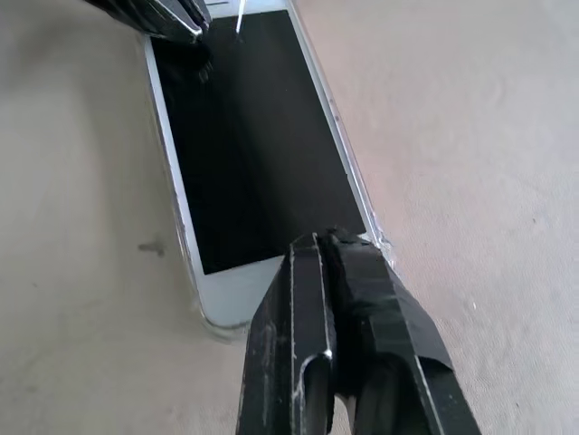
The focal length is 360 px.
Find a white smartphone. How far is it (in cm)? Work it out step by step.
Location: (256, 199)
Edges: (171, 181), (340, 125)
Size in the image = sqrt((340 - 171)**2 + (181 - 125)**2) = 178 px
True size ~ 5.6 cm
Depth = focal length * true size / size in the image = 360 * 5.6 / 178 = 11.3 cm
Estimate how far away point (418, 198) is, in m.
0.121
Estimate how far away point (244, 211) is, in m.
0.102
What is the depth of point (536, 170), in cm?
12.8
